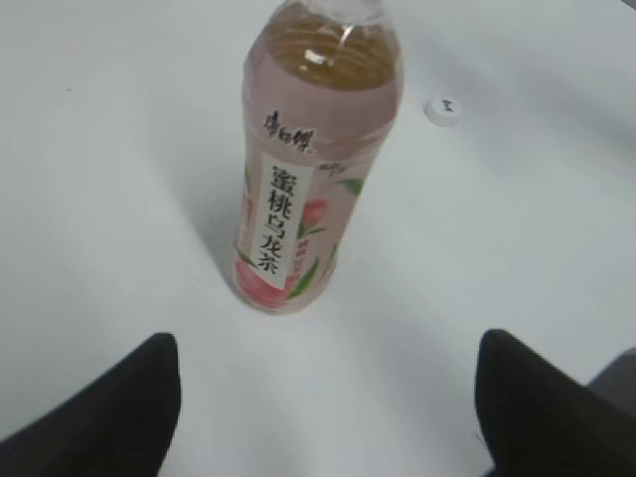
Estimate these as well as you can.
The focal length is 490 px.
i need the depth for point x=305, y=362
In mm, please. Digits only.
288

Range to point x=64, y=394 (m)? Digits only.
0.258

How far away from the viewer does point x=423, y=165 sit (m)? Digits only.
0.400

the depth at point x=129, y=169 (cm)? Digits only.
34.7

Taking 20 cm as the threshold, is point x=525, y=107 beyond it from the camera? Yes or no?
yes

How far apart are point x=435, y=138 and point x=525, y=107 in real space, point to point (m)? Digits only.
0.113

